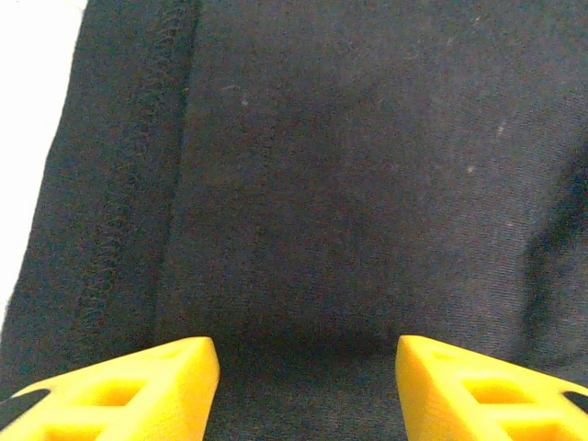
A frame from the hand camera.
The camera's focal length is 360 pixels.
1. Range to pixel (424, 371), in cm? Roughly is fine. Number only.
7
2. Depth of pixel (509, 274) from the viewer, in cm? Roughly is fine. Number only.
11
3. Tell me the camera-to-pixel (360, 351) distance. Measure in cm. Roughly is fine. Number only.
10
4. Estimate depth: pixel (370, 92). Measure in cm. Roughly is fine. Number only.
10
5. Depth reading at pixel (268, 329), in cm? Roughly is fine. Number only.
10
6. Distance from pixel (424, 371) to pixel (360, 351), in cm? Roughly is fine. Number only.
3
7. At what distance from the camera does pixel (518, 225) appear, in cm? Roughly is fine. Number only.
11
